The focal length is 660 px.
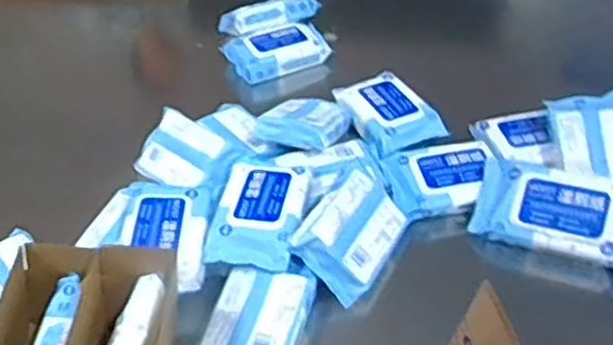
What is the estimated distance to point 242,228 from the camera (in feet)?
2.624

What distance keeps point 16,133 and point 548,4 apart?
1444 millimetres

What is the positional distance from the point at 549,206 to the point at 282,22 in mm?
604

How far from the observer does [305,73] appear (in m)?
1.206

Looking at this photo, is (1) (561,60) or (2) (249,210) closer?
(2) (249,210)

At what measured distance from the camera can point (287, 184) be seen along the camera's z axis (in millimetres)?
860

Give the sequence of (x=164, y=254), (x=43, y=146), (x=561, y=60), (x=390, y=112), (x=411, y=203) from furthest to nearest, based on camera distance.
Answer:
(x=561, y=60)
(x=43, y=146)
(x=390, y=112)
(x=411, y=203)
(x=164, y=254)

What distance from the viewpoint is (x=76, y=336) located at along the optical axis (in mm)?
615

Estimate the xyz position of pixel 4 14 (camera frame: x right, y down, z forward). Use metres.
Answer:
(-0.755, -0.395, 1.622)

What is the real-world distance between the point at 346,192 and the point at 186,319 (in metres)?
0.264

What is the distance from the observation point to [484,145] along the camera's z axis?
3.205 ft

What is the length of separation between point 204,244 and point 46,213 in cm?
108.3

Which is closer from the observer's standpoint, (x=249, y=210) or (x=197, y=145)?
(x=249, y=210)

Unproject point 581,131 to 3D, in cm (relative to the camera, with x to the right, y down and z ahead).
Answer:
(36.3, -5.3, 92.4)

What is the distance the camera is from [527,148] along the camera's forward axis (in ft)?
3.185

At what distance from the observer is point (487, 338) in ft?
1.836

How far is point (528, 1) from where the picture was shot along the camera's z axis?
1.925m

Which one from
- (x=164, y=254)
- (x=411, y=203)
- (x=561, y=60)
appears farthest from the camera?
(x=561, y=60)

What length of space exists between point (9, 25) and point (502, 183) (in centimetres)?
130.6

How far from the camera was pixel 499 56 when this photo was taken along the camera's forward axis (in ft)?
6.923

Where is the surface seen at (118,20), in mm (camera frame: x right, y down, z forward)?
(-696, -562, 2433)

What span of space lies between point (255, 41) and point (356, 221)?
0.507 meters
